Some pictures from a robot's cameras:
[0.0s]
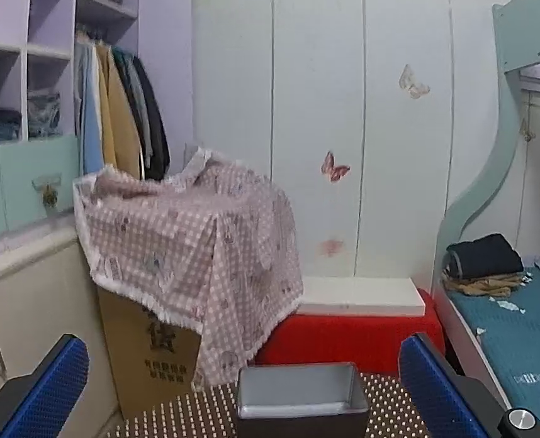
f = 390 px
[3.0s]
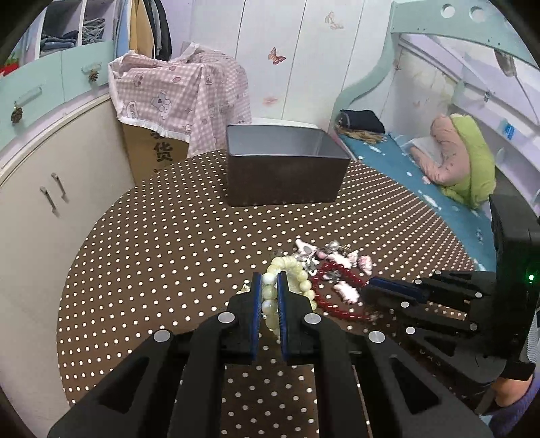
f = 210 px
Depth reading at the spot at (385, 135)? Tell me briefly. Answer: Close to 1516mm.
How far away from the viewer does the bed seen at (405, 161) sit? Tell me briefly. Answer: Roughly 1195mm from the viewpoint.
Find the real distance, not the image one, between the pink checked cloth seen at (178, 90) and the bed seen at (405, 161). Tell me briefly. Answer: Straight line: 1411mm.
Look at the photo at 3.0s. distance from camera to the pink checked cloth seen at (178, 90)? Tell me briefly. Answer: About 617mm.
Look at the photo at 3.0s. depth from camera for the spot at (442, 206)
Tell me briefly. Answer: Maybe 900mm.
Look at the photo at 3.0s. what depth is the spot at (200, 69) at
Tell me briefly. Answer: Looks like 591mm.
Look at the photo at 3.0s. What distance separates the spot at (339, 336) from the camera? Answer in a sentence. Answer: It's roughly 68mm from the lens.
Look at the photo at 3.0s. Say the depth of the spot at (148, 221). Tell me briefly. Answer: Estimated at 213mm.
